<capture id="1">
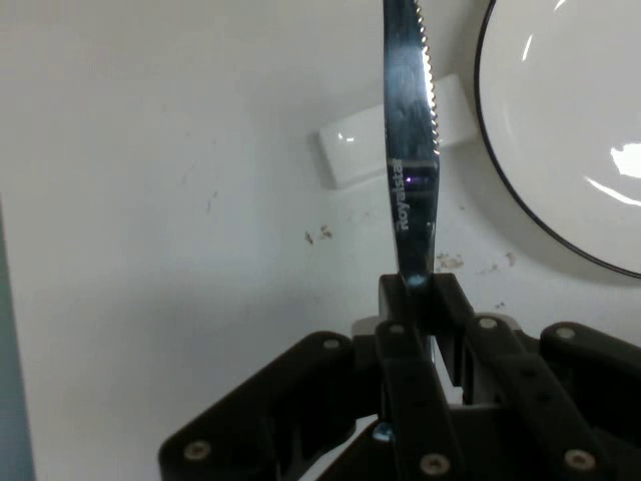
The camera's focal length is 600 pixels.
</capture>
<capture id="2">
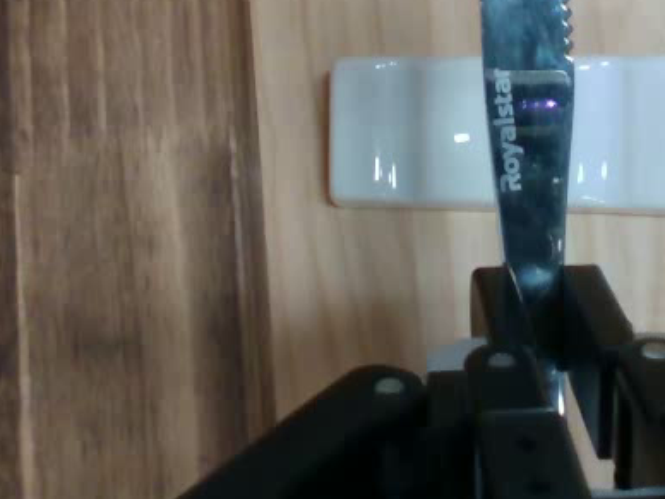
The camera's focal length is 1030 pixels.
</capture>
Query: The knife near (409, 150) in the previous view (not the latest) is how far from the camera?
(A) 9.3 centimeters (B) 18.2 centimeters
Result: B
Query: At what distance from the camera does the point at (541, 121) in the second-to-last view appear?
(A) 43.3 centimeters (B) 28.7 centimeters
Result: B
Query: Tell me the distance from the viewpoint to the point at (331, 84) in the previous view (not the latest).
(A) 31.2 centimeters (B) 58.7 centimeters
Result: A
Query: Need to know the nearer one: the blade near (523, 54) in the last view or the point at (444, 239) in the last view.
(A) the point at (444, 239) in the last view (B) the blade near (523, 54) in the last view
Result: B
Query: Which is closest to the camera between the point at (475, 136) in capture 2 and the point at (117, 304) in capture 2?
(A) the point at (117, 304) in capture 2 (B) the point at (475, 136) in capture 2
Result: A
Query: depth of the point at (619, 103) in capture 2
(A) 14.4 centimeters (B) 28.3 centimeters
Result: B
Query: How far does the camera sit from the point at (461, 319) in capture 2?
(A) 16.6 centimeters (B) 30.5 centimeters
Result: B
